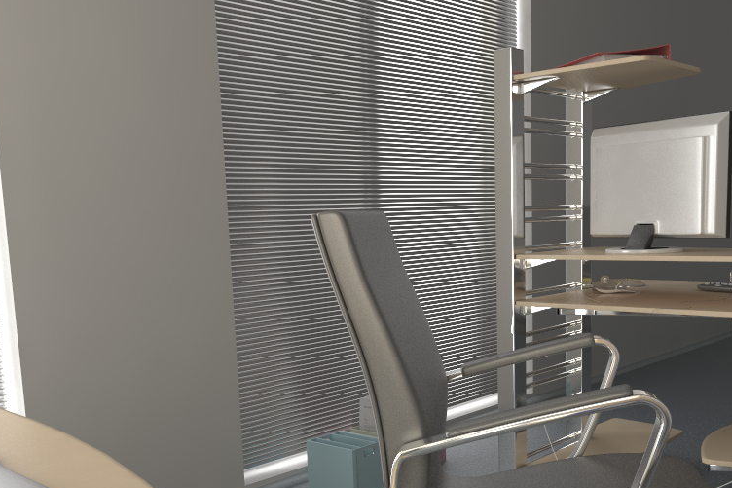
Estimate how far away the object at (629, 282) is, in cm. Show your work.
Edges: (616, 282), (644, 282)
True span ≈ 10.8 cm
Span in the image = 644 - 616 = 28 px
Focal length ≈ 860 px
Depth = focal length · true span / span in the image = 860 · 10.8 / 28 = 331.7 cm
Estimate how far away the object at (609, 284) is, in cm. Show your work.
Edges: (591, 285), (631, 285)
True span ≈ 14.8 cm
Span in the image = 631 - 591 = 40 px
Depth = focal length · true span / span in the image = 860 · 14.8 / 40 = 318.2 cm
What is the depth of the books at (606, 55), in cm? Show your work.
Edges: (557, 66), (670, 57)
True span ≈ 37.9 cm
Span in the image = √((670 - 557)² + (66 - 57)²) = 113 px
Depth = focal length · true span / span in the image = 860 · 37.9 / 113 = 288.4 cm
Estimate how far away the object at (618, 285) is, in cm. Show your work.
Edges: (592, 283), (641, 288)
True span ≈ 17.8 cm
Span in the image = √((641 - 592)² + (288 - 283)²) = 49 px
Depth = focal length · true span / span in the image = 860 · 17.8 / 49 = 312.4 cm
